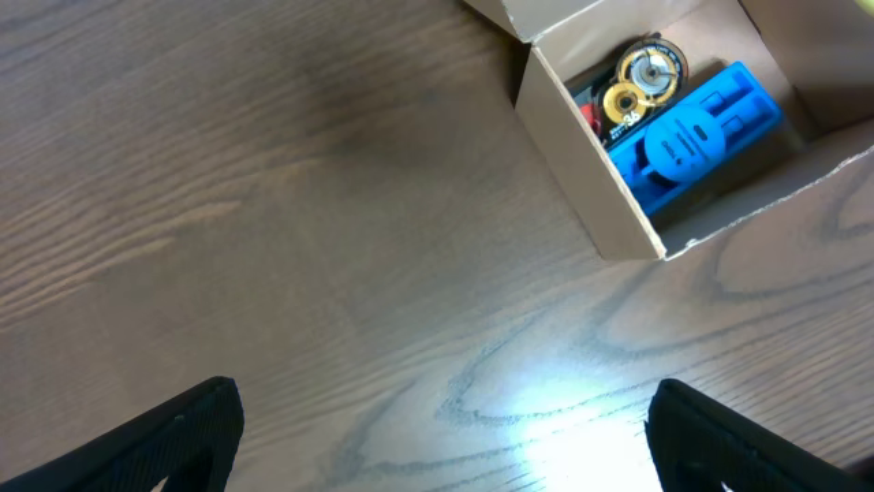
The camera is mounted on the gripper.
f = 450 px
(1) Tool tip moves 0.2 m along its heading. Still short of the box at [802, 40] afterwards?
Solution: yes
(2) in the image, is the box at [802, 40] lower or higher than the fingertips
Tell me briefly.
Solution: In the image, the box at [802, 40] appears higher than the fingertips.
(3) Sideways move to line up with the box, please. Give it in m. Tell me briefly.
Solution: From here, 0.245 m right.
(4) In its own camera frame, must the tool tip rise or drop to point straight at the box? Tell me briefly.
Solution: Up from the camera's view.
